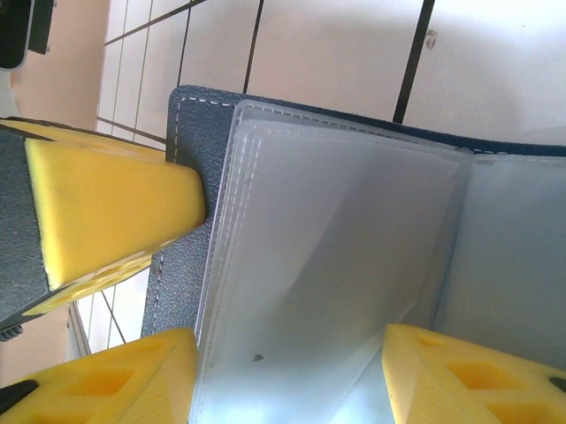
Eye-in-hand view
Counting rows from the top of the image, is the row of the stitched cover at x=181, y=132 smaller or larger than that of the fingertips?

smaller

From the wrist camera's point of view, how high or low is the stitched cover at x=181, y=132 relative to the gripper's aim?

up by 0.051 m

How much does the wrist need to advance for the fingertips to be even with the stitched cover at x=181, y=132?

0.023 m

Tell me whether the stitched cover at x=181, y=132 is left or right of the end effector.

left

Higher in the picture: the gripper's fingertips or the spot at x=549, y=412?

the gripper's fingertips

